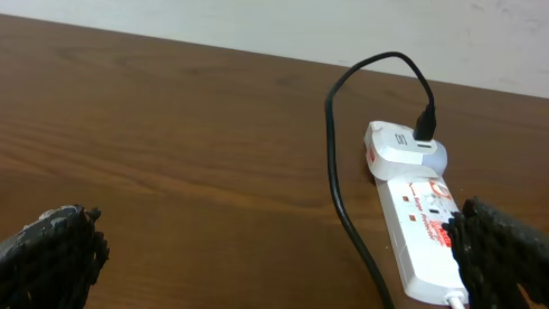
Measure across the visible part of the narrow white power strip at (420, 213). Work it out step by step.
Actual span ≈ 6.4 cm
Endpoints: (386, 221), (456, 206)
Span in pixels = √((456 − 386)² + (221 − 206)²) = 72 px
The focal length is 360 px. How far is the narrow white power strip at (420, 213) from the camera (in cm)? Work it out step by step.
Distance from the camera = focal length × actual span / span in pixels = 360 × 6.4 / 72 = 32.0 cm
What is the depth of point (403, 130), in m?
0.379
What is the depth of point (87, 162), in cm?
34.8
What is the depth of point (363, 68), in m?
0.633
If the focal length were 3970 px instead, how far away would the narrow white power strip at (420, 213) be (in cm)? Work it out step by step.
Distance from the camera = focal length × actual span / span in pixels = 3970 × 6.4 / 72 = 352.9 cm
